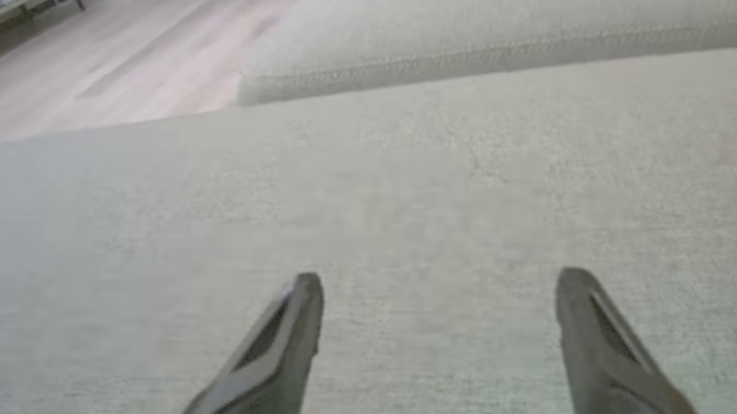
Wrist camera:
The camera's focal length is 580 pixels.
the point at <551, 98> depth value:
30.9 centimeters.
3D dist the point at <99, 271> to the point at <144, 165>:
10.4 centimeters.
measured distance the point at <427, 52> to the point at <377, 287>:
37.7 centimeters.
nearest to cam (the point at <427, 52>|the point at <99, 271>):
The point at <99, 271>.
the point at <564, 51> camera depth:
50.1 centimeters.
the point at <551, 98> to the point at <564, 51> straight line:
22.0 centimeters.
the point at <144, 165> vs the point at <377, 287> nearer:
The point at <377, 287>.
